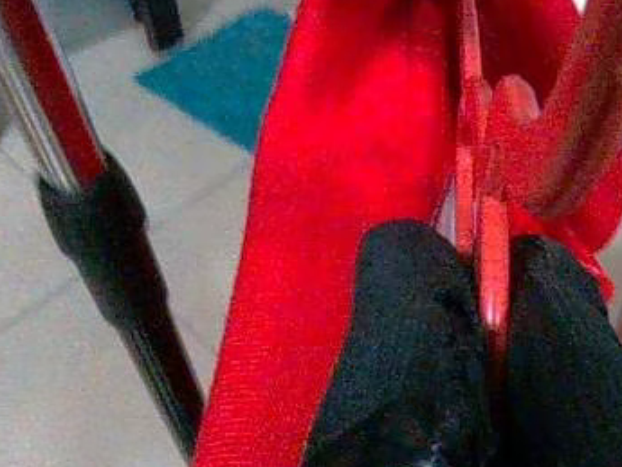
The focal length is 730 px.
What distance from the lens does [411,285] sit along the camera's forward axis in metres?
0.07

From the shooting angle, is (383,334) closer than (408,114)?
Yes

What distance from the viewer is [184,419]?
1.259 ft

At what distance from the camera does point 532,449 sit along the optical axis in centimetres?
6.2

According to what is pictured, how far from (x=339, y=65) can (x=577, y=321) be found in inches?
3.91

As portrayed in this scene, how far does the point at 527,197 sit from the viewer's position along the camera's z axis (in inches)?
2.66

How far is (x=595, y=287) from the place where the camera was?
0.256ft

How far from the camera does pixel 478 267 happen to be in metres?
0.08

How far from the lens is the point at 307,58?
0.15 metres

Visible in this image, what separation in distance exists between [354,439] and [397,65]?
0.11 m

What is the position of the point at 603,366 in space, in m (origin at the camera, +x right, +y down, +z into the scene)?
(0.027, 0.012, 0.064)

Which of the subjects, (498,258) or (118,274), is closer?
(498,258)

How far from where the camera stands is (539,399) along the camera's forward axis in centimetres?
6.4

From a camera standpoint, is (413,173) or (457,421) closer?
(457,421)

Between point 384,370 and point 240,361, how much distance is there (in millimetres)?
59

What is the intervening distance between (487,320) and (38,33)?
0.633 feet

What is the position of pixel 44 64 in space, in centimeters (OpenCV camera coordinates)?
(-8.1, -5.2, 23.2)
